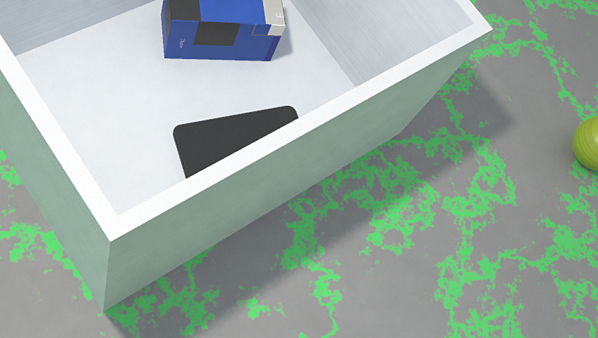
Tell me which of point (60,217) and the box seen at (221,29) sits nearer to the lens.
Point (60,217).
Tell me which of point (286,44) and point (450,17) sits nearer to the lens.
Point (450,17).
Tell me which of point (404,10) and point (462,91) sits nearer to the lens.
Point (404,10).
